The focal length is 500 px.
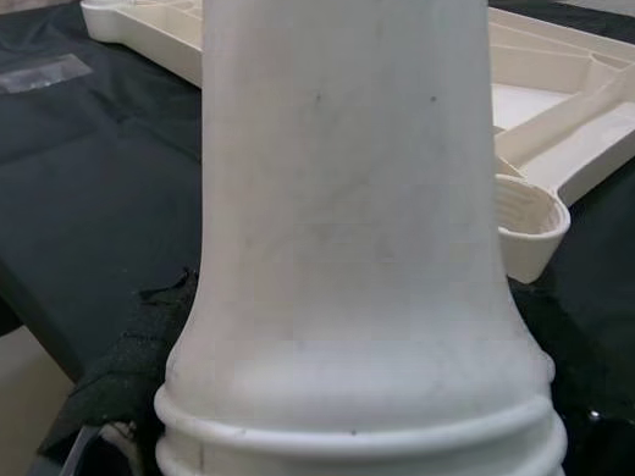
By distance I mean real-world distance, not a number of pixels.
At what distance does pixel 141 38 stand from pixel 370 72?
1.665ft

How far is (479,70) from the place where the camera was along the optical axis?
61mm

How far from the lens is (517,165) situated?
34.1cm

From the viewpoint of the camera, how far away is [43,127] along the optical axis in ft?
1.24

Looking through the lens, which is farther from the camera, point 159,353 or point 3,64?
point 3,64

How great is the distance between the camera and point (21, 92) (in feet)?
1.39

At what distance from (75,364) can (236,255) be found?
0.20 m

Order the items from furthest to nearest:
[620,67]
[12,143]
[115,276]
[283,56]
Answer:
[620,67] → [12,143] → [115,276] → [283,56]

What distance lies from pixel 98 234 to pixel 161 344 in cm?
23.9

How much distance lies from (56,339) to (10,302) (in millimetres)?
49

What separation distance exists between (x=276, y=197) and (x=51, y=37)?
59.7 cm

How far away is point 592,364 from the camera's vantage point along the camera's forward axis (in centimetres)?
6.7

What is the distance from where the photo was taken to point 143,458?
60mm

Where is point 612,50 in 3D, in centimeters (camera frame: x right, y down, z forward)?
(26.7, -17.0, 45.9)

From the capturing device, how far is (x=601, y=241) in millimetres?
297

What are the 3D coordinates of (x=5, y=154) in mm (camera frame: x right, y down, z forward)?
(-224, -60, 344)

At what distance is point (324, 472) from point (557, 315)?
0.148ft

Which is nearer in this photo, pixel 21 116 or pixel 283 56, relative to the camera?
pixel 283 56

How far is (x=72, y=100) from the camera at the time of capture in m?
0.41

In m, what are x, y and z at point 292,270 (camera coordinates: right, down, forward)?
(-0.003, 0.004, 0.056)

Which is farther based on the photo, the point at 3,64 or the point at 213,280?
the point at 3,64

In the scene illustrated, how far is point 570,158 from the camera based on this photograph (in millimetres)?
356

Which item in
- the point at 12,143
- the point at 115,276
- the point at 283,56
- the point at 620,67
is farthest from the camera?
the point at 620,67
